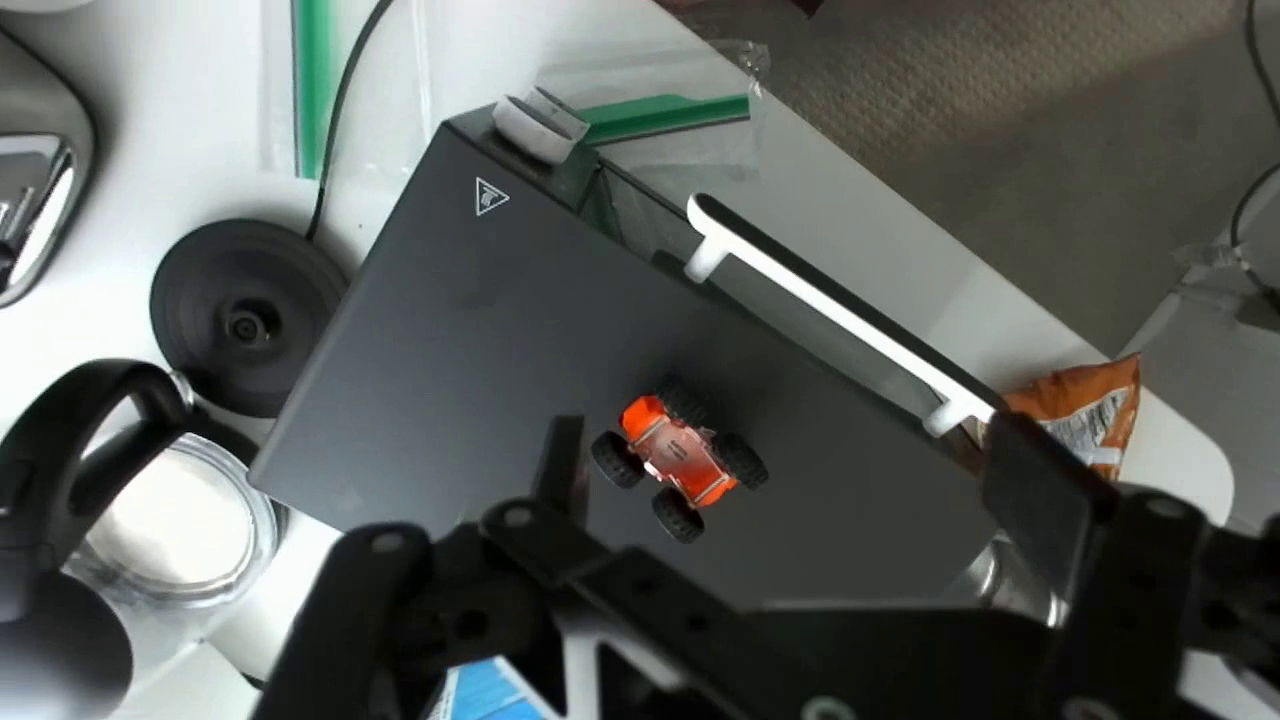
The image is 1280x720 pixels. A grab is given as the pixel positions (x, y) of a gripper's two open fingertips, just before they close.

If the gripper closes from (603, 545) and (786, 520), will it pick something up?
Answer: No

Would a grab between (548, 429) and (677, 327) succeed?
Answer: No

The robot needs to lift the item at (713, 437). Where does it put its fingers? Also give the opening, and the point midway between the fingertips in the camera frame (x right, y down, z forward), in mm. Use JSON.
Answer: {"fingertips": [[633, 506], [728, 394]], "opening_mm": 71, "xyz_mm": [17, 41, 341]}

